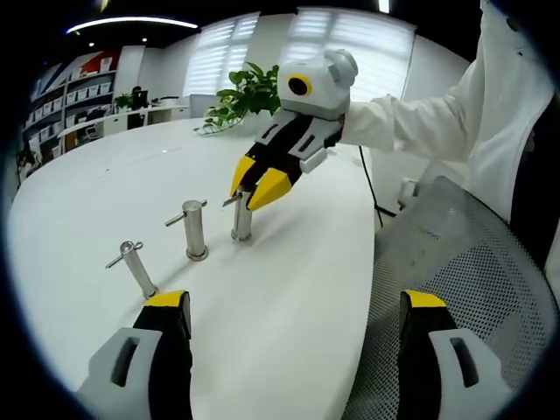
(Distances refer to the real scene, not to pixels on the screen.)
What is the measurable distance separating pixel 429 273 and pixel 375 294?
8.3 cm

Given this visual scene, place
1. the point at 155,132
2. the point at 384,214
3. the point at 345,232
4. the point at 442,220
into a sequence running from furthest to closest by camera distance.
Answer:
the point at 384,214
the point at 155,132
the point at 345,232
the point at 442,220

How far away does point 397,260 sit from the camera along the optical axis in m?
0.235

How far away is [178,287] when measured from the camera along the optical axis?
0.146 meters

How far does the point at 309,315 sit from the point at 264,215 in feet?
0.545

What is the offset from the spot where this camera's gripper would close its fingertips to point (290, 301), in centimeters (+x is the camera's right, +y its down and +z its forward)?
(-0.4, 2.9, 5.5)

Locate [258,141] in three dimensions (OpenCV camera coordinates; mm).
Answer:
(-39, -85, 202)

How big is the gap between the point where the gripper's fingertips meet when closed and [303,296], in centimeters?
7.0

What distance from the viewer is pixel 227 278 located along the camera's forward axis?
17.4 cm

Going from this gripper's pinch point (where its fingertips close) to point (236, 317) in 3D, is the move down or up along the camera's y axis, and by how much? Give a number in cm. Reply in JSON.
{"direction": "down", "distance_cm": 3.3}

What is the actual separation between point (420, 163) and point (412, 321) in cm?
244.3

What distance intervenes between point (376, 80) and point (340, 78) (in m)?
2.353

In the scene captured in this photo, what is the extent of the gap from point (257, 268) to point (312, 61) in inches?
9.01

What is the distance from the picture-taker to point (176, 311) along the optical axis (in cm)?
7.2

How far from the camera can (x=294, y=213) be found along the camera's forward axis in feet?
1.020

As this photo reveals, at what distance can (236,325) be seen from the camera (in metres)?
0.135

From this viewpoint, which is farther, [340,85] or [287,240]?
[287,240]

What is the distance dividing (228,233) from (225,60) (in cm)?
353.5

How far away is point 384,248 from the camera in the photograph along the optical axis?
275 mm

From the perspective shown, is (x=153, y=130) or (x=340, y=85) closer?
(x=340, y=85)

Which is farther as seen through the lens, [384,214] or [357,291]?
[384,214]

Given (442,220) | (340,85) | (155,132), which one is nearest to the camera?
(340,85)

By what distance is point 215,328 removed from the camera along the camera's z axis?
0.414 ft

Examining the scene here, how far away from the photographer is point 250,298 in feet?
0.533

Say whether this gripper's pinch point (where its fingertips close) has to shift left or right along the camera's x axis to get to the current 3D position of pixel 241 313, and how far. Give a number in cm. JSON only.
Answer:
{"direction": "left", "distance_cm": 5.0}

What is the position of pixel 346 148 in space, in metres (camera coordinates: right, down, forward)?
(0.352, -0.427, 1.118)

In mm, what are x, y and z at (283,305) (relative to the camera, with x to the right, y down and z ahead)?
(-8, 89, 164)
